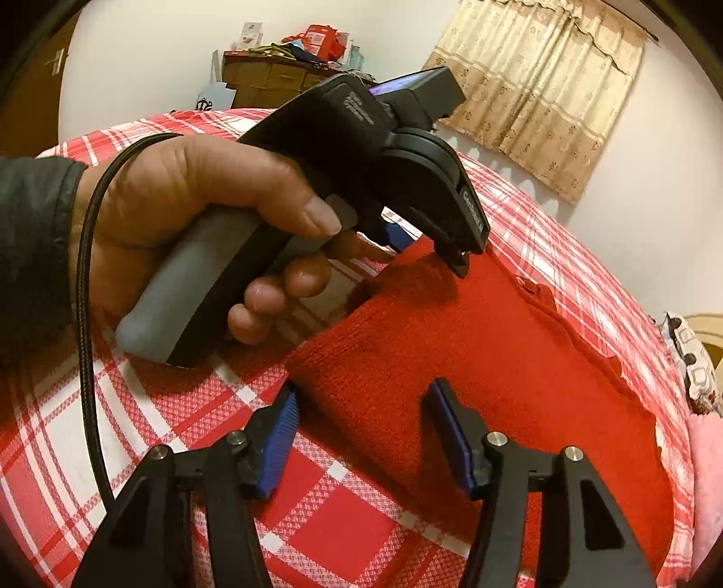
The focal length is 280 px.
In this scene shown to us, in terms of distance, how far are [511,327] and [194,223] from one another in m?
0.205

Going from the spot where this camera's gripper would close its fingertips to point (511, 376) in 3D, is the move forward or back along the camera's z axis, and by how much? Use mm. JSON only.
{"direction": "forward", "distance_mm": 22}

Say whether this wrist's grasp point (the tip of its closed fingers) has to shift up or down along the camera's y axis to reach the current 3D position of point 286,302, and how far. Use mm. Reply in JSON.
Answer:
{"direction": "up", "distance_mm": 40}

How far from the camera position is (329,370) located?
0.100 meters

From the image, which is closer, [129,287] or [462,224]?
[129,287]

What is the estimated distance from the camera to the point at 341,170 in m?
0.090

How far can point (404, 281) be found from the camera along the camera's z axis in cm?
14.4

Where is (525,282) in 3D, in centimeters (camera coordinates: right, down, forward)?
(17.9, -3.3, 26.9)

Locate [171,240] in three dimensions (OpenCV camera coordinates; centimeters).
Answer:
(-7.1, -2.6, 8.2)

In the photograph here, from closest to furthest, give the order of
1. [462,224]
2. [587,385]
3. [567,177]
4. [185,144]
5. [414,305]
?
[185,144], [462,224], [414,305], [587,385], [567,177]

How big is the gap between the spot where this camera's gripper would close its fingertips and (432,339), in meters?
0.041

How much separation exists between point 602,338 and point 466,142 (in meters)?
1.963

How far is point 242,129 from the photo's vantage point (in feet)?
1.062

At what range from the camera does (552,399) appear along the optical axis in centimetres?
15.8

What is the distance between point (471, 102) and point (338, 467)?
7.294 ft

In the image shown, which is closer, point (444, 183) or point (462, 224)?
point (444, 183)

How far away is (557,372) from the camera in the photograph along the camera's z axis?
18.3cm

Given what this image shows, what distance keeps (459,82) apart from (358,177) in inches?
86.80

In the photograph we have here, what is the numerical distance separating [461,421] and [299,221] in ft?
0.280

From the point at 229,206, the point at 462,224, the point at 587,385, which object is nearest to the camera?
the point at 229,206

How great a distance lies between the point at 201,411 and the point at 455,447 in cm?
9.5

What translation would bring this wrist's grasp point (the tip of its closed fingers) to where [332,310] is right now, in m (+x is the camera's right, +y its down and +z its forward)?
(-0.019, -0.037, 0.026)

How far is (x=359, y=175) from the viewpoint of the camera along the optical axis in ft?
0.309

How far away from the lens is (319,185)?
3.70 inches

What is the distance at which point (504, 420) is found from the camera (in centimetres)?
12.4

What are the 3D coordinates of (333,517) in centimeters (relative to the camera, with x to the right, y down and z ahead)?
(-1.1, 7.5, 8.1)
